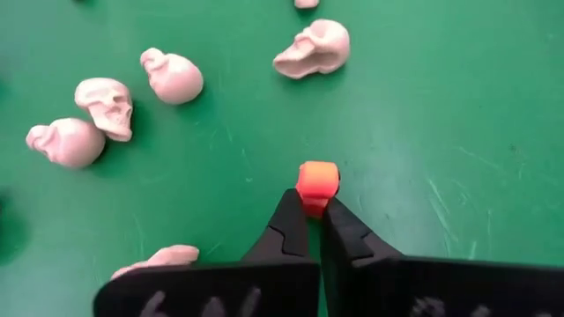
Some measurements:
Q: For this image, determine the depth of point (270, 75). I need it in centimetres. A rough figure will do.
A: 14 centimetres
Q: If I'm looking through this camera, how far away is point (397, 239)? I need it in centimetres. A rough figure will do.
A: 11 centimetres
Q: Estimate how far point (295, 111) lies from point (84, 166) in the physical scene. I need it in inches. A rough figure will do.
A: 4 inches
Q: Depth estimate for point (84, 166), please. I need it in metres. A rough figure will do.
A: 0.14 metres
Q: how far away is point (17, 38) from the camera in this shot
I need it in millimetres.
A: 168 millimetres
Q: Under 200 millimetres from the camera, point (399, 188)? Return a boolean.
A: True
